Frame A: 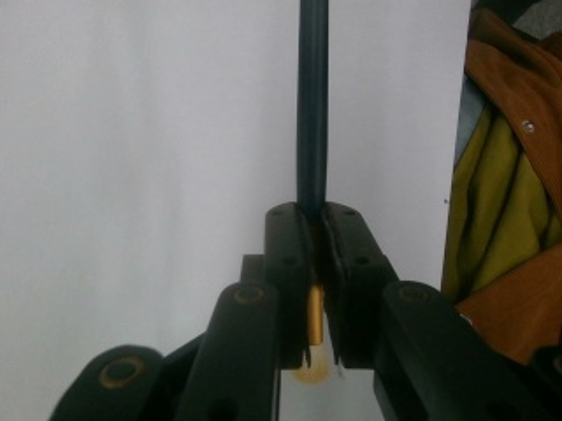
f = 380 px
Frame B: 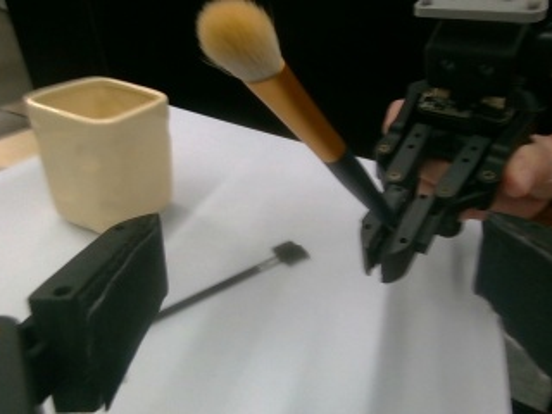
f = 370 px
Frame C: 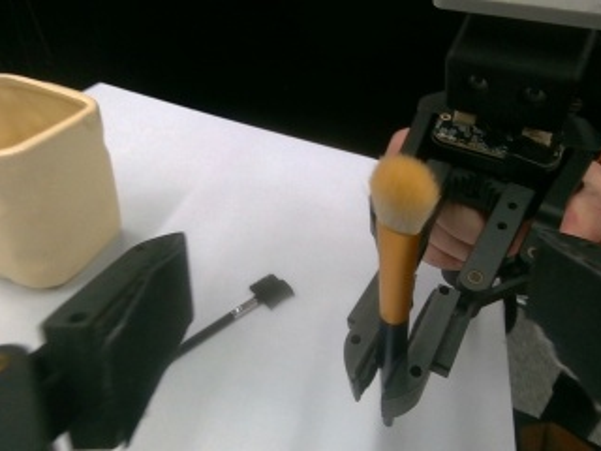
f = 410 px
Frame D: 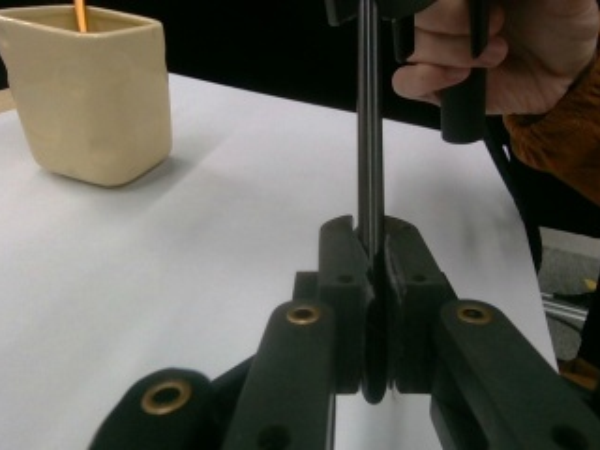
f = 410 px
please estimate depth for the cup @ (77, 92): ~26.7 centimeters
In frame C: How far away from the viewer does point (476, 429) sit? ~24.4 centimeters
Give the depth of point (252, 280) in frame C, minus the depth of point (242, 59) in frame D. -55.7 centimeters
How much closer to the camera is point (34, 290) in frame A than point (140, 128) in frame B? 13.0 centimeters
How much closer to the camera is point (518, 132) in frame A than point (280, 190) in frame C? 13.7 centimeters
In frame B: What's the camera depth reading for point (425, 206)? ~17.3 centimeters
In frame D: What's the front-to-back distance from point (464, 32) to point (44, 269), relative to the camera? ~4.6 centimeters
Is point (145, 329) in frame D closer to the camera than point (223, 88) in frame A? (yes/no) No
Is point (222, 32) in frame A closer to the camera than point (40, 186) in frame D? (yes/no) Yes
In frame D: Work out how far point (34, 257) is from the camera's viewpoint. ~24.7 centimeters
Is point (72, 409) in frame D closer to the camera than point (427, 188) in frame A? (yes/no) Yes
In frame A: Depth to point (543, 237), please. ~25.6 centimeters
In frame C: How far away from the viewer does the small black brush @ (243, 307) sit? ~28.9 centimeters
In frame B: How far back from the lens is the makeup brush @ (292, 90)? ~7.0 centimeters
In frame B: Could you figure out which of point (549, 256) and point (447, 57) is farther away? Point (447, 57)
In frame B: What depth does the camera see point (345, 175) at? ~10.3 centimeters
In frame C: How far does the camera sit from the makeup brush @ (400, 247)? ~7.1 centimeters
